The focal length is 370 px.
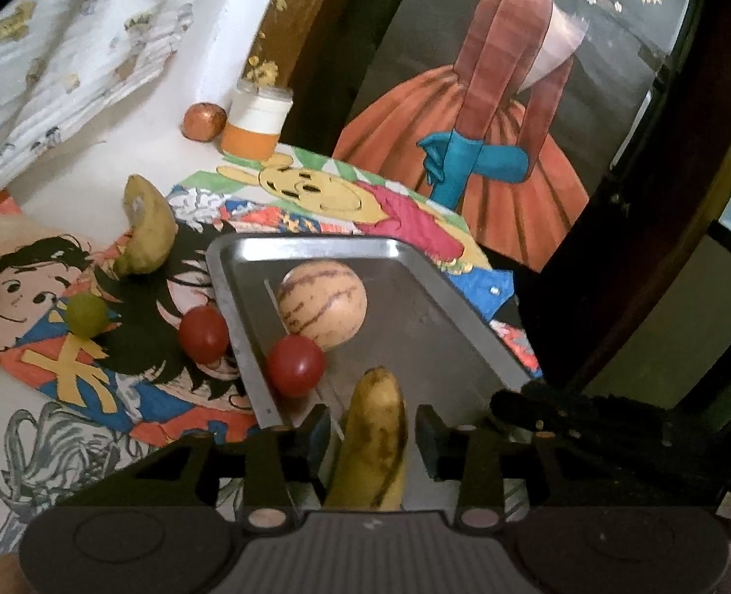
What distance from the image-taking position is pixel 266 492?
0.218 feet

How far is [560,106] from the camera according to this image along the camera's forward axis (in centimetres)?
63.7

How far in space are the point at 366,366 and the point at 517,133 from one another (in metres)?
0.697

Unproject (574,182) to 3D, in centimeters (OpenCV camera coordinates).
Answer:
(49.3, -28.1, 73.2)

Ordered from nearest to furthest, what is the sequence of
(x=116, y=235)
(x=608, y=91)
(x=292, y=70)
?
(x=116, y=235)
(x=292, y=70)
(x=608, y=91)

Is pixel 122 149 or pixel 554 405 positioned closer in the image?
pixel 554 405

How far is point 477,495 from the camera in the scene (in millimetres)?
65

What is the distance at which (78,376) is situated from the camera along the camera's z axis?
13.3 cm

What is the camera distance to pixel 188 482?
2.56 inches

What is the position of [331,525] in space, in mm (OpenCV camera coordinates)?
(-6, 38, 52)

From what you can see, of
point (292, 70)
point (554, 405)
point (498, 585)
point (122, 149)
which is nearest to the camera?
point (498, 585)

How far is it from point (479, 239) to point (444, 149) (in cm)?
23.6

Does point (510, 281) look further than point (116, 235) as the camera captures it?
Yes

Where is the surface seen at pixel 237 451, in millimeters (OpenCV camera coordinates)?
(-36, 43, 91)

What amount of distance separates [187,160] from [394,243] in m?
0.277

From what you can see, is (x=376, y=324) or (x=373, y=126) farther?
(x=373, y=126)

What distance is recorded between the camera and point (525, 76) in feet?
2.011

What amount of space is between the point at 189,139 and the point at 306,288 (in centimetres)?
41.2

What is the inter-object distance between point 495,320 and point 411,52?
592 mm

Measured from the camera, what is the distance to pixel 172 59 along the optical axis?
0.352 m

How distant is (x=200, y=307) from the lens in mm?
177

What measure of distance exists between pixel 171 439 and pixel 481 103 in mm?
778

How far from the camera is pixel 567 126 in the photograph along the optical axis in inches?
26.00
